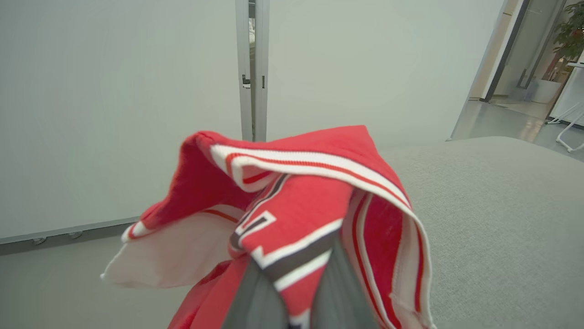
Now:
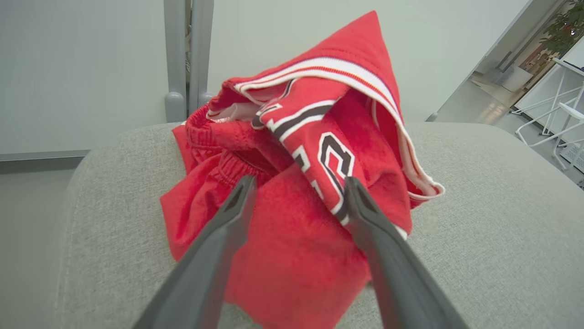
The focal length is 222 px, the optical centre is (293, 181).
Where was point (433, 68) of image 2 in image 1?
[428, 107]
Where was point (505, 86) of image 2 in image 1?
[536, 100]
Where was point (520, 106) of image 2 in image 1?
[555, 114]
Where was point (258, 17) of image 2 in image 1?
[290, 107]
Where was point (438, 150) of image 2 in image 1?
[426, 161]
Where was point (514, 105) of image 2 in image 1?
[549, 115]
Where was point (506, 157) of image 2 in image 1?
[495, 157]
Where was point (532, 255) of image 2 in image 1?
[497, 209]
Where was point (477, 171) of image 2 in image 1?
[459, 168]
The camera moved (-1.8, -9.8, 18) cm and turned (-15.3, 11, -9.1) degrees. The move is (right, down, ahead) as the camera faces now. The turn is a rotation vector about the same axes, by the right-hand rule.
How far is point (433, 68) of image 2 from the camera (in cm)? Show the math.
Match in image 1: (428, 107)
Lens distortion: small
Without the rotation = (428, 107) rotated by (15.3, -11, 9.1) degrees = (401, 66)
Disparity in x = 401 - 433 = -32 px
Pixels from centre = 401 - 293 = 108 px
Depth = (focal length × move right - pixels from centre × move ahead) / disparity = (222 × (-1.8) - 108 × 18) / (-32) = (-399.6 - 1944) / (-32) = -2343.6 / (-32) = 73.2 cm
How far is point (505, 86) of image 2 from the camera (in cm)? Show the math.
Match in image 1: (536, 100)
Lens distortion: too large to triangulate
Depth ≈ 315.6 cm
